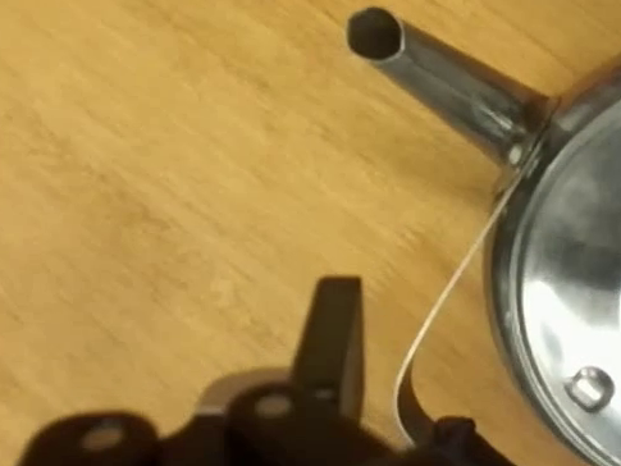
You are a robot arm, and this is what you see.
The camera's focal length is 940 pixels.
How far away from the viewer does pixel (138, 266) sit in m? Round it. 0.32 meters.
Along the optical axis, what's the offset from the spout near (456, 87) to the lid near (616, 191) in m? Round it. -0.03 meters.
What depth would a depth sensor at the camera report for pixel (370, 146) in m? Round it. 0.28 meters.
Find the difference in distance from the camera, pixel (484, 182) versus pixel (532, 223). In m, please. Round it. 0.08 meters.
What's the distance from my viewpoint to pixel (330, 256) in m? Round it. 0.29 meters.
